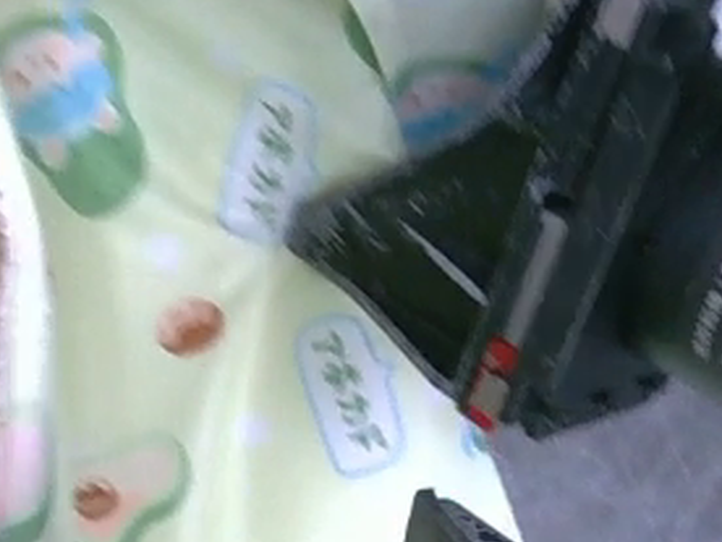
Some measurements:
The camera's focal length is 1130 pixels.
Question: In three-dimensional space, how far apart are point (x=349, y=299) and point (x=430, y=106)?
Answer: 5.7 cm

Question: Between point (x=485, y=223) and point (x=205, y=205), which is further from where the shot was taken?
Answer: point (x=205, y=205)

Question: How far is point (x=642, y=386) from me, looking through this camera?
Answer: 26.2 cm

Question: Please determine how far apart point (x=179, y=24) and point (x=642, y=386) are.
Answer: 14.3 cm

Question: Please determine how far apart point (x=221, y=181) and point (x=205, y=205) are.
Answer: 0.8 cm

